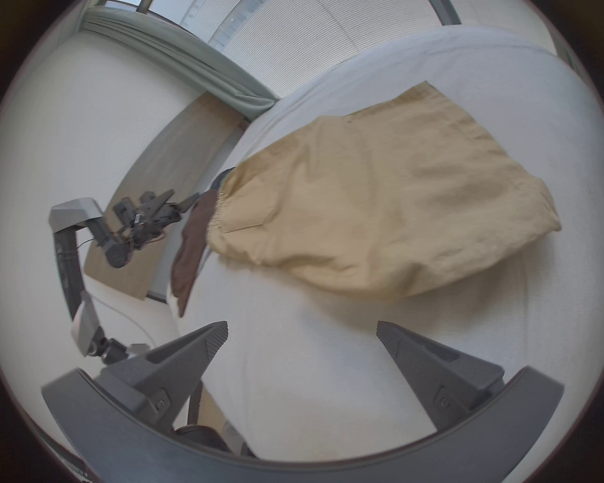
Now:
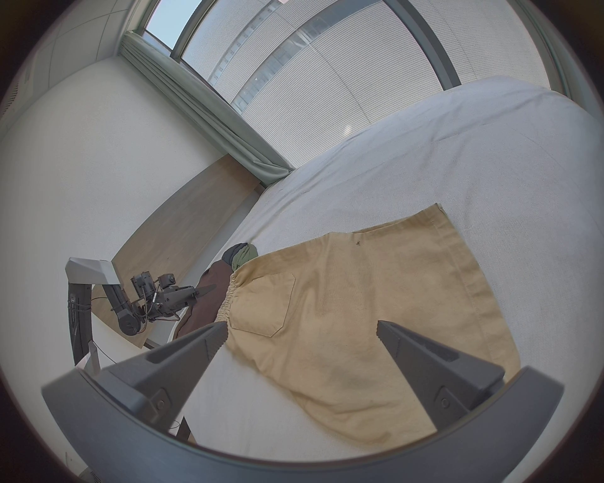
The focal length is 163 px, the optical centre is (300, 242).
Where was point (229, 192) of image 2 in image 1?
[212, 130]
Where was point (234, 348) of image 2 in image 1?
[226, 249]
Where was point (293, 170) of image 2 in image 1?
[278, 100]
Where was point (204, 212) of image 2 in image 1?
[187, 153]
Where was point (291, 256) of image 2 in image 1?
[280, 148]
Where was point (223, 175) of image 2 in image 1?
[203, 113]
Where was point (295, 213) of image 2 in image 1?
[283, 128]
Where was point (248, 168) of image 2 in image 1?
[230, 102]
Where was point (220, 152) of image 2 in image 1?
[198, 91]
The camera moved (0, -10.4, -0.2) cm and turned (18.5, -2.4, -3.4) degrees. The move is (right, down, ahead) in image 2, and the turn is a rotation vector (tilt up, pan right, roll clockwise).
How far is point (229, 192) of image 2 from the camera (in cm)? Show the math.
Same point in image 1: (212, 130)
Lens distortion: too large to triangulate
Depth by eye ≈ 116.3 cm
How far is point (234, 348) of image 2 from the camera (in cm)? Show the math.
Same point in image 1: (226, 249)
Lens distortion: too large to triangulate
Depth by eye ≈ 25.3 cm
